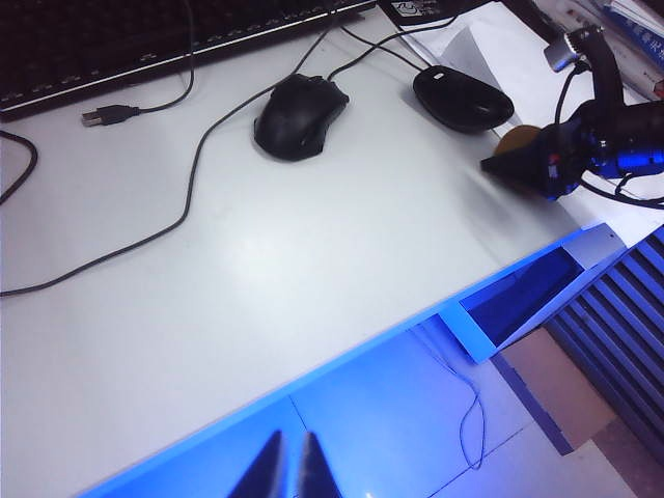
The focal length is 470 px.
how long the upside-down mouse at (464, 95) in real life
Measure in inches. Answer: About 4.1 inches.
how wide would u say the upside-down mouse at (464, 95) is
Measure in inches. Answer: About 2.3 inches.
Between the kiwi at (516, 140) and the USB plug at (109, 116), what's the distance in inches? Answer: About 14.2 inches.
Depth reading at the kiwi at (516, 140) in inches? Answer: About 17.4 inches.
